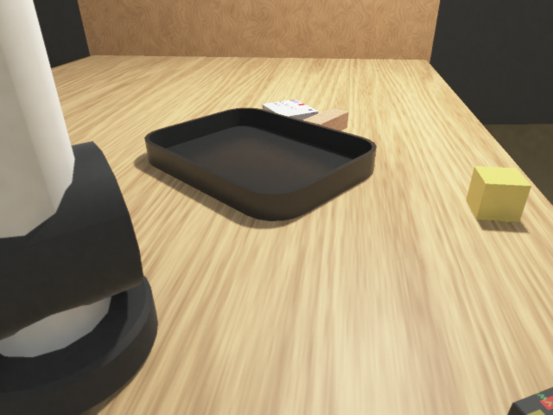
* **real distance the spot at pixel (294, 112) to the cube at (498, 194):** 0.38 m.
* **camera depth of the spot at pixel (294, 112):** 0.72 m.
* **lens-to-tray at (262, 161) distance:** 0.60 m.
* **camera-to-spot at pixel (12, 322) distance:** 0.23 m.
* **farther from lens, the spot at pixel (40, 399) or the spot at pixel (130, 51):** The spot at pixel (130, 51).
